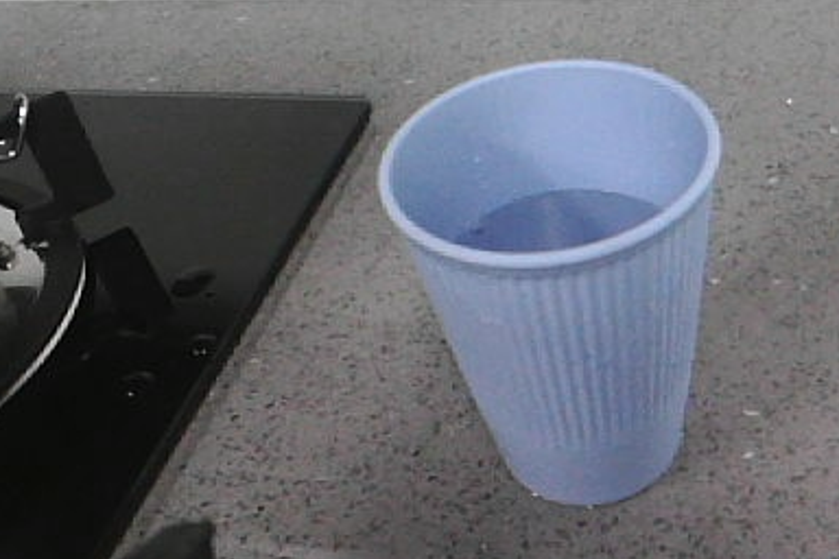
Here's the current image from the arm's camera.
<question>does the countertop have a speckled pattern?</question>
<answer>yes, it's covered in little specks.</answer>
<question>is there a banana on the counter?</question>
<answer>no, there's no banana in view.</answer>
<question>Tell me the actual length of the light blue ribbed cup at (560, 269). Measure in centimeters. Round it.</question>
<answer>about 12cm</answer>
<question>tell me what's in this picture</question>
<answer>a light blue ribbed plastic cup stands on a speckled grey countertop, next to a glossy black panel with a partly visible round metallic thing on it.</answer>
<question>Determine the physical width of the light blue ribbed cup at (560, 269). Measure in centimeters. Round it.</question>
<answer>about 7cm</answer>
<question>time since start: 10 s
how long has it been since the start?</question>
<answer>10 seconds</answer>
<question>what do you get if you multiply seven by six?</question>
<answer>seven times six is 42.</answer>
